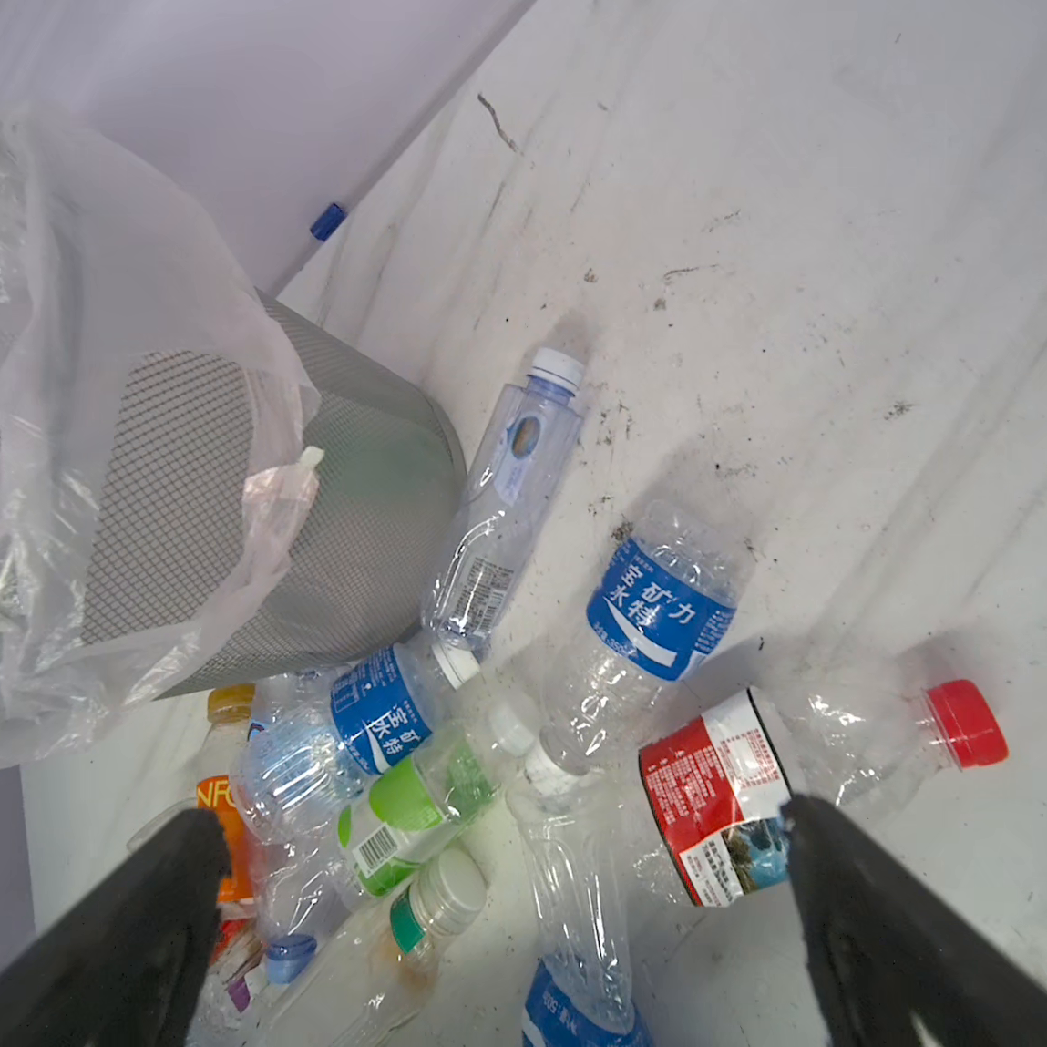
Operator: Would a finger opening of 30 mm be wide enough for the white-capped bottle near (504,483)? Yes or no?
Robot: no
Operator: In the image, is the red-label bottle near (723,785) up or down from the bin near (296,483)?
Robot: down
Operator: To get to the red-label bottle near (723,785) in this view, which way must the white-capped bottle near (504,483) slide, left or right?
Robot: right
